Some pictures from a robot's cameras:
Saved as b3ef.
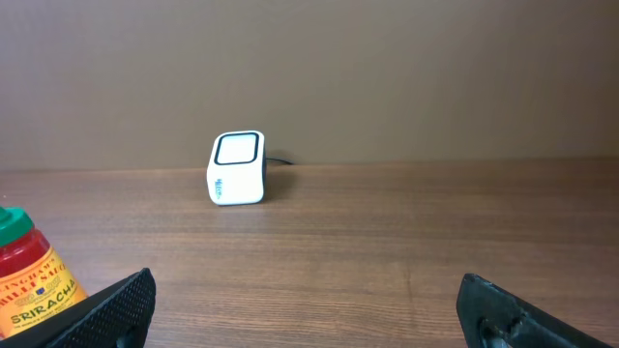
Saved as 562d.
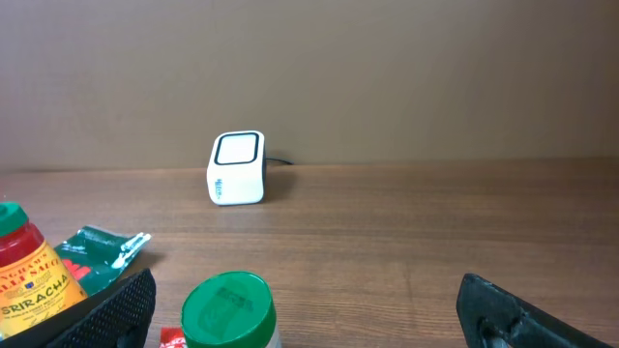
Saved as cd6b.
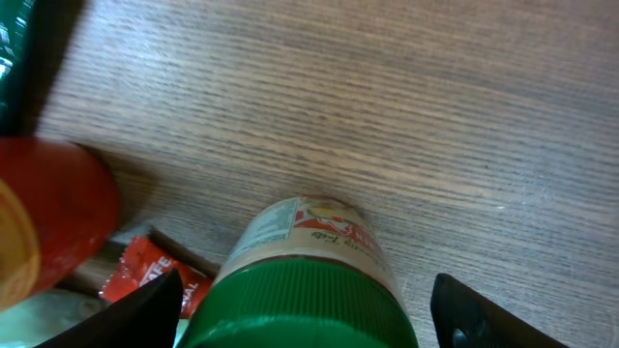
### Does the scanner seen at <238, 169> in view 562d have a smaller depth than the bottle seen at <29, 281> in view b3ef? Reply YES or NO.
NO

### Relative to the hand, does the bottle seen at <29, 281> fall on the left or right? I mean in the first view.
left

